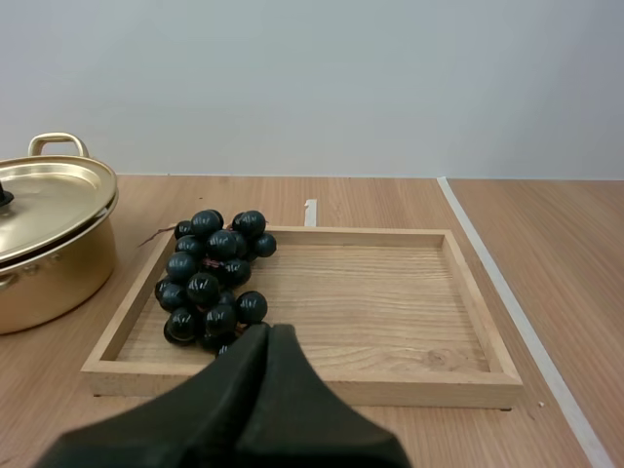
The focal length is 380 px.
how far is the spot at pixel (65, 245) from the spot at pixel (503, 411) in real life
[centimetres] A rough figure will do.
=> 30 cm.
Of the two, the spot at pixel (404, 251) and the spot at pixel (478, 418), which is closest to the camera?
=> The spot at pixel (478, 418).
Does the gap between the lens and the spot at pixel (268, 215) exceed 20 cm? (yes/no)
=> Yes.
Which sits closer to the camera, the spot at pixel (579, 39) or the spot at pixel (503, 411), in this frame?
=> The spot at pixel (503, 411).
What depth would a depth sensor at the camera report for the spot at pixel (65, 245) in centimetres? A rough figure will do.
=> 25 cm.
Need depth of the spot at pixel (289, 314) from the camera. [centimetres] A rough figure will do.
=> 28 cm.
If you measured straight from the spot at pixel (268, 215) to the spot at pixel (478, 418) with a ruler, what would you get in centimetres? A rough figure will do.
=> 27 cm.
